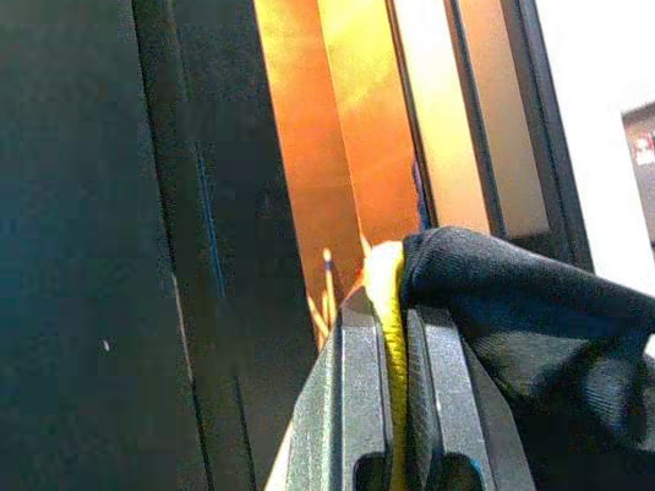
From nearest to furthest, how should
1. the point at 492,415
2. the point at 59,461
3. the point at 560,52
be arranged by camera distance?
the point at 492,415, the point at 59,461, the point at 560,52

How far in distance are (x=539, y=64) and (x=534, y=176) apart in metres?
0.227

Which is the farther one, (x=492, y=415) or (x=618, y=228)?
(x=618, y=228)

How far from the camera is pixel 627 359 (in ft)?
0.302

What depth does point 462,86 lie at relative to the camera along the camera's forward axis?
3.424ft

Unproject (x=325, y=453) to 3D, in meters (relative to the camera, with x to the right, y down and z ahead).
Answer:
(0.000, 0.028, 0.067)

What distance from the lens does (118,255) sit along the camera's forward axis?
468 millimetres

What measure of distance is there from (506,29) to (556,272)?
3.504 ft

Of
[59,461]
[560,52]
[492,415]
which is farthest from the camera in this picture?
[560,52]

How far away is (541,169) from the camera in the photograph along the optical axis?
1.014m

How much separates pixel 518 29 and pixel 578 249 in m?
0.460

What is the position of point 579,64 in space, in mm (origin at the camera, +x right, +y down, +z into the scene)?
(543, -390, 1040)

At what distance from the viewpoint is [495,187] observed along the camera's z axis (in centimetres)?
100.6

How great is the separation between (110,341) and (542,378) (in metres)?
0.438

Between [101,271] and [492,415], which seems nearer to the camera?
[492,415]

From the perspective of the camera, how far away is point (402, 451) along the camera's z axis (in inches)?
3.11

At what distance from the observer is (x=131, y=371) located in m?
0.454

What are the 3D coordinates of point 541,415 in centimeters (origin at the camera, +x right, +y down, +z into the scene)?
(4.0, 3.2, 9.3)

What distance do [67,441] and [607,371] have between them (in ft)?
1.501

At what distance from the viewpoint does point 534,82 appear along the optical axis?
973 mm

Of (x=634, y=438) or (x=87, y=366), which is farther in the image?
(x=87, y=366)

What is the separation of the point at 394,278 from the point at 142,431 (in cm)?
42.7

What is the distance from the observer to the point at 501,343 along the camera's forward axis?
0.094 m
